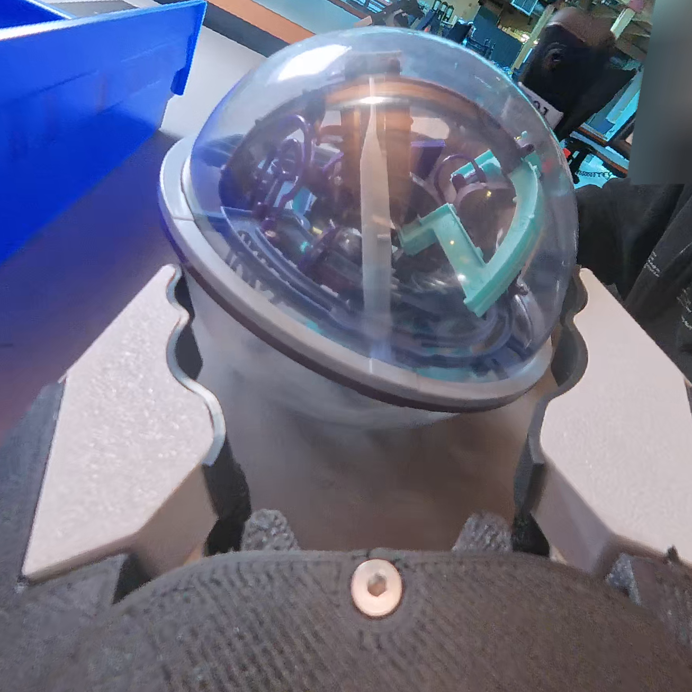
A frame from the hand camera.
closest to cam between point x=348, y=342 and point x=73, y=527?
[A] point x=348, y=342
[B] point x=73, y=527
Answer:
[B] point x=73, y=527
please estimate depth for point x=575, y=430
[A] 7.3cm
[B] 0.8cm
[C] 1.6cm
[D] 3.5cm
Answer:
[A] 7.3cm
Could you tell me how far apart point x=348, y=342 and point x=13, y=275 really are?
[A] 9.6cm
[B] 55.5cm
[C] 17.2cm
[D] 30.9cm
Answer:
[C] 17.2cm
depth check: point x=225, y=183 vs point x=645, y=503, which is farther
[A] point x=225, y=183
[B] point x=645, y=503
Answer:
[A] point x=225, y=183
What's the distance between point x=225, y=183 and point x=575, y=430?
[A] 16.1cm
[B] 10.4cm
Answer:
[B] 10.4cm
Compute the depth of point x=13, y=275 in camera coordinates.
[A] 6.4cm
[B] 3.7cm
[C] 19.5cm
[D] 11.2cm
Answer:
[C] 19.5cm
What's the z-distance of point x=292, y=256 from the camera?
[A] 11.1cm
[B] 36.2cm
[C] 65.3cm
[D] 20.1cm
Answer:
[A] 11.1cm
